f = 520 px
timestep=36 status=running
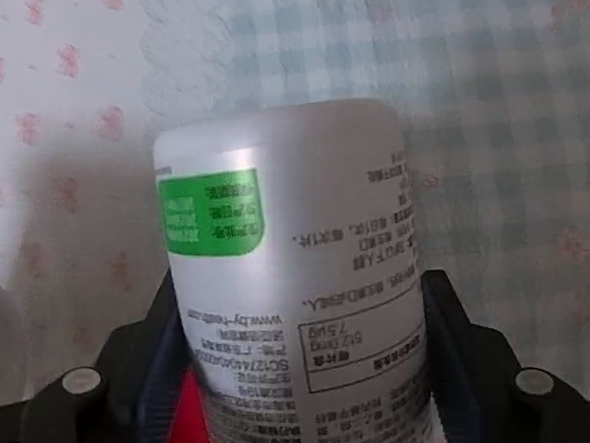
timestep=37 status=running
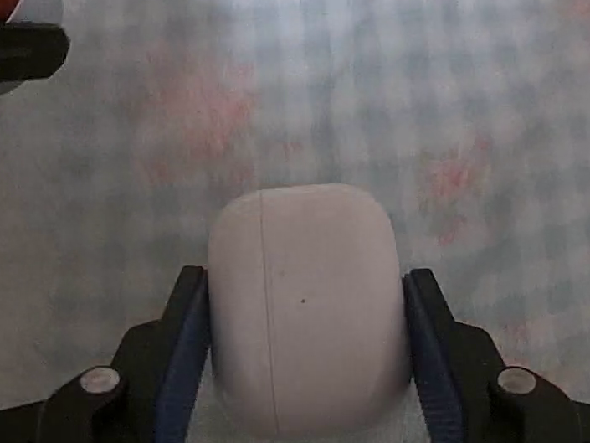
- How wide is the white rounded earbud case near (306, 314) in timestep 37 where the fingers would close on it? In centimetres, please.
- About 4.1 centimeters.
